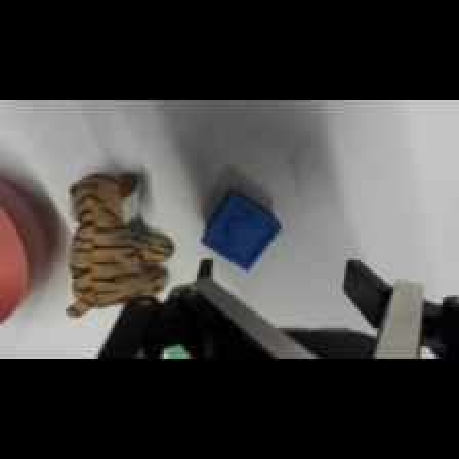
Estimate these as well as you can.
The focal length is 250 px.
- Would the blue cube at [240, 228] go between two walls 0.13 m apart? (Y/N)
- Y
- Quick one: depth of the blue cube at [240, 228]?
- approximately 0.227 m
